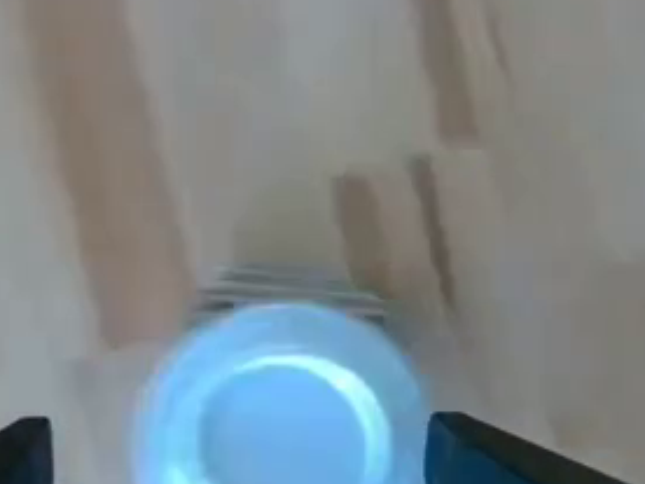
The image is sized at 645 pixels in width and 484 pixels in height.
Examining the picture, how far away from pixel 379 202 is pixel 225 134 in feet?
0.16

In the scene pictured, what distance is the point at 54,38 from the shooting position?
21.9 cm

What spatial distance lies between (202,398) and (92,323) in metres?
0.12

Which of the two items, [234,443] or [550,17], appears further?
[550,17]

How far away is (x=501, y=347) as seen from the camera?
8.95 inches

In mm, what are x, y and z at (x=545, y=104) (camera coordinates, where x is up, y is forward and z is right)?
(37, 228, 59)

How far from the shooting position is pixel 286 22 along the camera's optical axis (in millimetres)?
223

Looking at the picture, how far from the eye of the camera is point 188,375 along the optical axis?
116 millimetres

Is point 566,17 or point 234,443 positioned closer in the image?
point 234,443

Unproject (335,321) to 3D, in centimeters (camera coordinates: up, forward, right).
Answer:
(-1.3, 12.2, 0.2)

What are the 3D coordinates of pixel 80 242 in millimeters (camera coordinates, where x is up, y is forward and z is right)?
(0, 219, -72)

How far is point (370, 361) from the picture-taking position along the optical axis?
0.391 feet

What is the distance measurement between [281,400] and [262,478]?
0.041 feet

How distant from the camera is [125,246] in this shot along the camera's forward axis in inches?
8.68

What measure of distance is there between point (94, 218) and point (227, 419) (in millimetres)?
123

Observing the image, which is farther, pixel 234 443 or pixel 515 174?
pixel 515 174

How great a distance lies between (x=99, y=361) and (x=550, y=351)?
0.13m

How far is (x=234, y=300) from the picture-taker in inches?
8.75

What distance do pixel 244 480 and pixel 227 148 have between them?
0.414 feet

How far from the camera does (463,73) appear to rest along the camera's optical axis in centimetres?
22.6

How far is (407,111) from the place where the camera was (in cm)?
22.5
